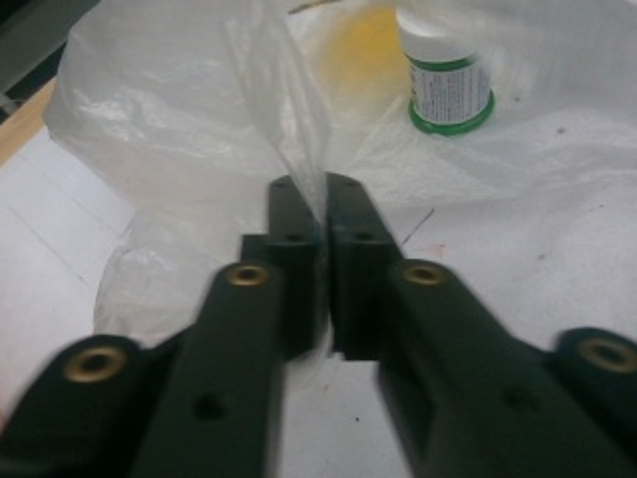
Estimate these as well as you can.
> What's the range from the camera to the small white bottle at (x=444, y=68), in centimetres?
The small white bottle at (x=444, y=68) has a depth from the camera of 18.2 cm.
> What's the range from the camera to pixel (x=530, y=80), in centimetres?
Pixel (x=530, y=80) has a depth from the camera of 21.1 cm.
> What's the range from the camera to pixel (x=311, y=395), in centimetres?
Pixel (x=311, y=395) has a depth from the camera of 16.2 cm.
